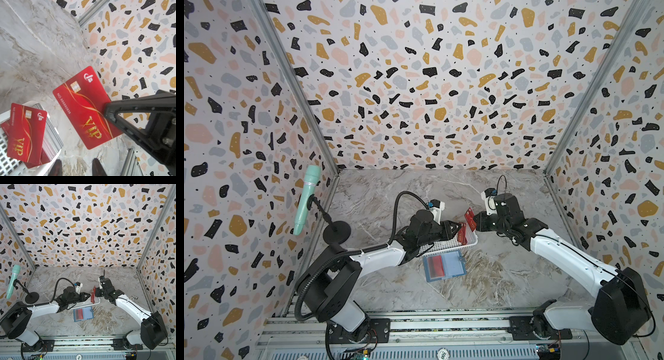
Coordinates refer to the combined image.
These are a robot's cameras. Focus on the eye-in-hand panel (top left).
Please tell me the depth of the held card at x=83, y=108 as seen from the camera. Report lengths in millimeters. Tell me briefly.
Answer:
Seen from the camera, the held card at x=83, y=108 lies at a depth of 139 millimeters.
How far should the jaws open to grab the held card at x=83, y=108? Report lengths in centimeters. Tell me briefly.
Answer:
For the held card at x=83, y=108, the width is 5.4 centimeters.
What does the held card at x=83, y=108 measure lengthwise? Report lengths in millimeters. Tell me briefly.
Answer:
End to end, the held card at x=83, y=108 spans about 84 millimeters.
